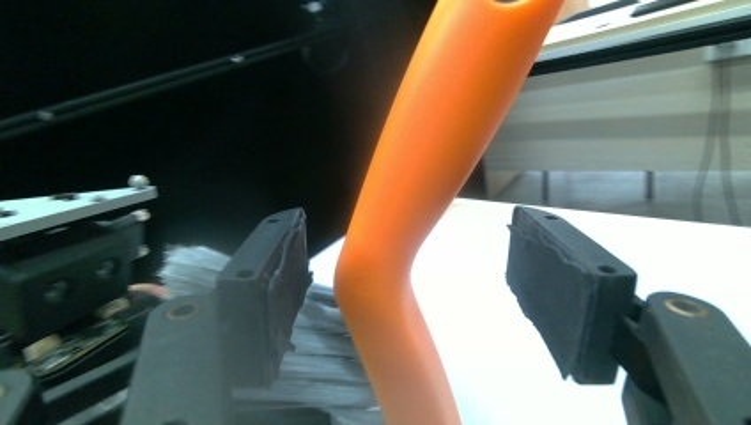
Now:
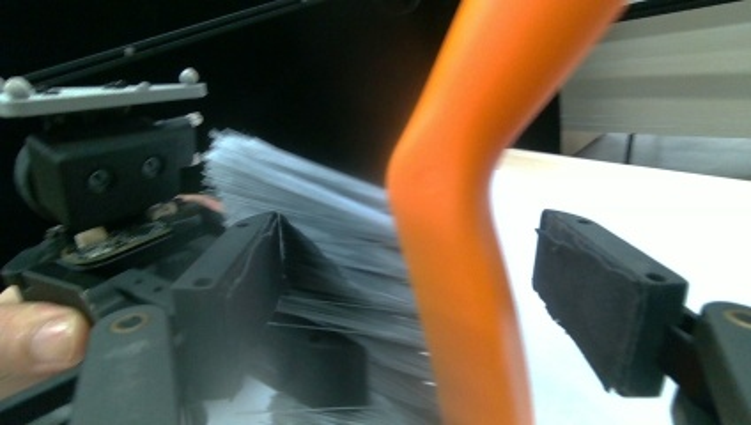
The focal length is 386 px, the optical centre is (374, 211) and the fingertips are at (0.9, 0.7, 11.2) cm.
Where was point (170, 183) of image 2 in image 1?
[123, 280]
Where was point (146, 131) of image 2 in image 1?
[99, 236]
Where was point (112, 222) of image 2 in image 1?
[65, 327]
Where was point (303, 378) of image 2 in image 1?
out of view
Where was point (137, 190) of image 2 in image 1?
[91, 294]
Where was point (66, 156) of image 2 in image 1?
[25, 275]
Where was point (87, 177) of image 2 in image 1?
[44, 291]
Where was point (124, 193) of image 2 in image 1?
[80, 299]
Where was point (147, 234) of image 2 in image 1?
[103, 335]
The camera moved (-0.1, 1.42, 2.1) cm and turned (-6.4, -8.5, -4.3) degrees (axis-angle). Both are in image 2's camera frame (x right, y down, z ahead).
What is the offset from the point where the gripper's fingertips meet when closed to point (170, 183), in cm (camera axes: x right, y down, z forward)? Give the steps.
Same point in image 1: (123, 280)
Lens distortion: small
With the camera's turn undone = (123, 280) rotated by (6.4, 8.5, 4.3) degrees = (197, 217)
Shift in y = 217 − 183 = 34 px
Pixels from centre = 217 − 211 = 6 px
Depth = (focal length × move down − pixels from centre × move ahead) ÷ shift = (386 × 1.42 − 6 × 2.1) ÷ 34 = (548.12 − 12.6) ÷ 34 = 535.52 ÷ 34 = 15.8 cm
Right of the camera = (x − centre x) × depth ÷ focal length = (170 − 374) × 15.8 ÷ 386 = -8.4 cm
Down from the camera = (y − centre y) × depth ÷ focal length = (183 − 211) × 15.8 ÷ 386 = -1.1 cm
Offset = (right, down, depth) − fingertips = (-8.4, -1.1, 15.8) − (0.9, 0.7, 11.2) = (-9.3, -1.8, 4.6) cm
If I closed now, would that point be between the fingertips? no
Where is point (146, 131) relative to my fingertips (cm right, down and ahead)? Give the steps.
Same point in image 1: (99, 236)
Lens distortion: small
With the camera's turn undone = (99, 236) rotated by (6.4, 8.5, 4.3) degrees = (178, 176)
Shift in y = 176 − 131 = 45 px
Pixels from centre = 176 − 211 = -35 px
Depth = (focal length × move down − pixels from centre × move ahead) ÷ shift = (386 × 1.42 − (-35) × 2.1) ÷ 45 = (548.12 − (-73.5)) ÷ 45 = 621.62 ÷ 45 = 13.8 cm
Right of the camera ≈ -8.3 cm
Down from the camera ≈ -2.9 cm
Offset = (right, down, depth) − fingertips = (-8.3, -2.9, 13.8) − (0.9, 0.7, 11.2) = (-9.2, -3.6, 2.6) cm
If I closed now, would that point be between the fingertips? no
